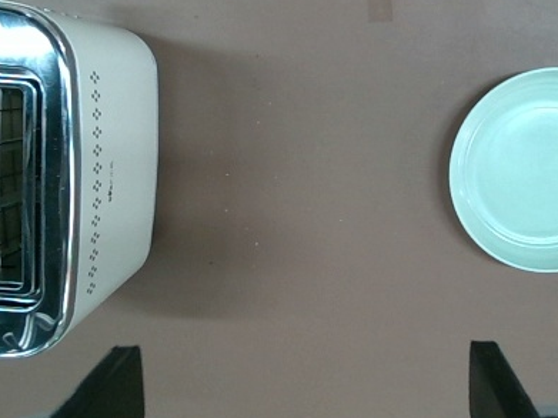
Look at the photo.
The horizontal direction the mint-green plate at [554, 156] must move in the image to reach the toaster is left.
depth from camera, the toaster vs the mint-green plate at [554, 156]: closer
